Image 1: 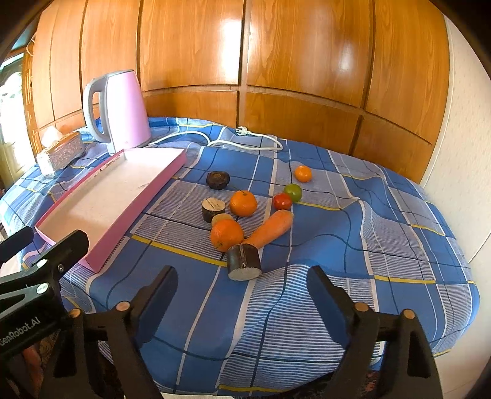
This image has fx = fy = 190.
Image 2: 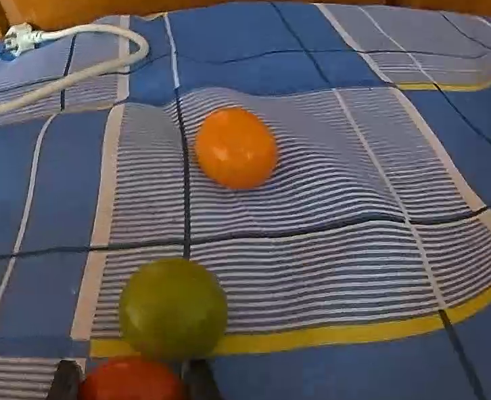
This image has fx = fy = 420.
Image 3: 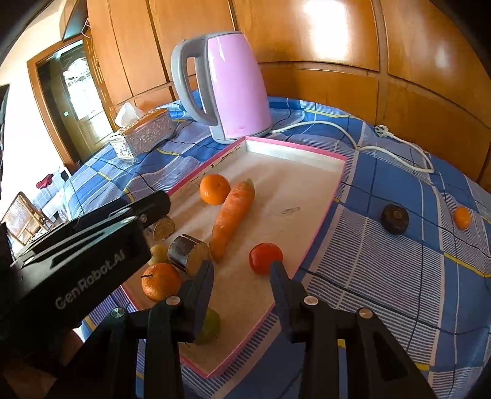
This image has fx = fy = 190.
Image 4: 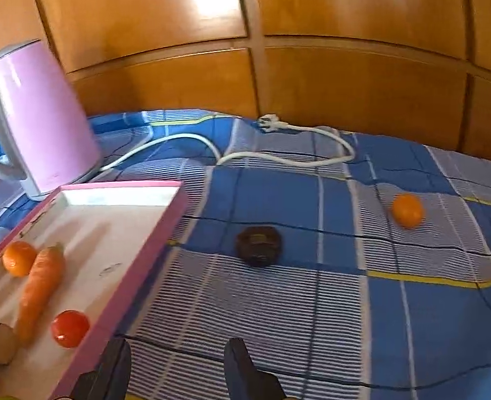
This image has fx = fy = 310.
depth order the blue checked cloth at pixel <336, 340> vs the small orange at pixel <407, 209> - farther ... small orange
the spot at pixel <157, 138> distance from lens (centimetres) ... 52
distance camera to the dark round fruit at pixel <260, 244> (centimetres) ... 26
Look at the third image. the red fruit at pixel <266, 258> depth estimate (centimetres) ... 16
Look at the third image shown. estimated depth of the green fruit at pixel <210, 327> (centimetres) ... 12
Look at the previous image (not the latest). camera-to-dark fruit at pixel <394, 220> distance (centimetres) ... 17
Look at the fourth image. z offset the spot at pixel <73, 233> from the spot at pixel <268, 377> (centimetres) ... 23
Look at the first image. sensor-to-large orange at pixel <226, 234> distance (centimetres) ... 21
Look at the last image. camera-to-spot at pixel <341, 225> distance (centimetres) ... 31
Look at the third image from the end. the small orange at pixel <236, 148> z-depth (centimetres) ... 17
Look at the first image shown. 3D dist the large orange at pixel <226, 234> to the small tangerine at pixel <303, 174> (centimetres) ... 23
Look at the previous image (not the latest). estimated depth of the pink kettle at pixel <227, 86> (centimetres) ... 29
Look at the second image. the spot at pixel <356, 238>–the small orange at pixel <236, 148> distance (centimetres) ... 6
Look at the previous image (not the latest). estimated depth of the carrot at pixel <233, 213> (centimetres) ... 20
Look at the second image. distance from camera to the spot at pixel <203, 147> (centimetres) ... 18
